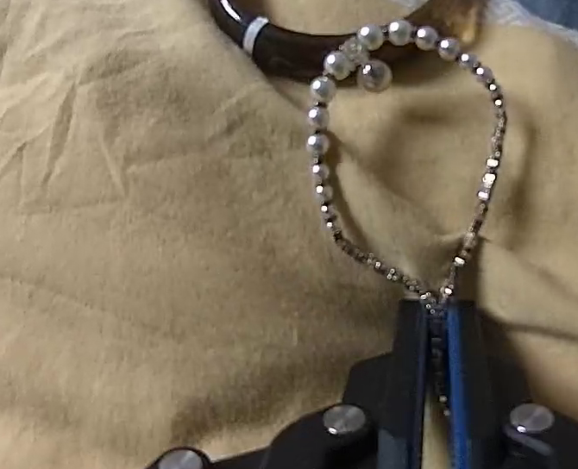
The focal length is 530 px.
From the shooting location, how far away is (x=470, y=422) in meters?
0.077

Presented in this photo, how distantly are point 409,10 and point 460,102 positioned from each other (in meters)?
0.032

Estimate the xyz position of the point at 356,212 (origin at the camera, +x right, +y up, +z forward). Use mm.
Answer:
(14, 5, 112)

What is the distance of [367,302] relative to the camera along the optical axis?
0.352 feet

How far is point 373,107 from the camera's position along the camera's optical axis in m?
0.123

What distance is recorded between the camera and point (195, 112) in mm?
123

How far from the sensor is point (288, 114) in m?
0.122

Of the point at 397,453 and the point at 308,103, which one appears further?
the point at 308,103

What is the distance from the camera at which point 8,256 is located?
0.118m

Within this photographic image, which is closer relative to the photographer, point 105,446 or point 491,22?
point 105,446

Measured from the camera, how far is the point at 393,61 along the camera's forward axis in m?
0.127

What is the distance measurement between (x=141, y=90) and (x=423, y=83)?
0.071 m

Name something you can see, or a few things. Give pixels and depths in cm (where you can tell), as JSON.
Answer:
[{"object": "beaded necklace", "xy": [411, 149]}, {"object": "bed", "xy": [15, 201], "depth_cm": 12.1}]

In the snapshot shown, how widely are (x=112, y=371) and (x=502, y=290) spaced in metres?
0.084

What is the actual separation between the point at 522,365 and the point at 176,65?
10.7cm

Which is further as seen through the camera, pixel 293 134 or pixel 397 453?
pixel 293 134

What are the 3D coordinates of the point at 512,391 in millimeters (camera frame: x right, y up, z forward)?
(38, -29, 85)

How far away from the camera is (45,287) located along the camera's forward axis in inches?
4.50
